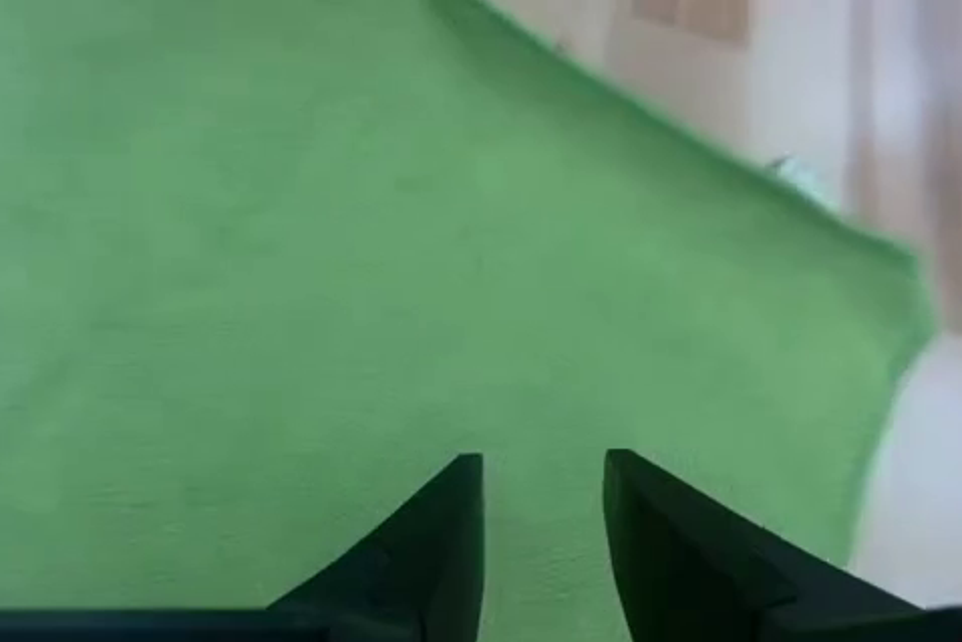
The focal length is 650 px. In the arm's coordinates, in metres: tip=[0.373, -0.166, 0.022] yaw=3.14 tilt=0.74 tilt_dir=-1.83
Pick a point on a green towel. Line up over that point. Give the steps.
Green towel: at (270, 248)
Where the gripper would land: (501, 505)
Gap right in the image ≈ -0.051 m
Gap up in the image ≈ 0.054 m
Image right, in the arm's axes = (cos(yaw), sin(yaw)) = (cos(3.14), sin(3.14)) = (-1.000, 0.002)
Image up, in the arm's axes = (-sin(yaw), cos(yaw)) = (-0.002, -1.000)
Move = gap right * image right + gap up * image up = -0.051 * (-1.000, 0.002) + 0.054 * (-0.002, -1.000) = (0.051, -0.054) m
Target = tip + move = (0.373, -0.166) + (0.051, -0.054) = (0.424, -0.220) m
Distance to move = sqrt(0.051^2 + (-0.054)^2) = 0.074 m
Already lined up (within 0.02 m)? 0.074 >= 0.02, so no
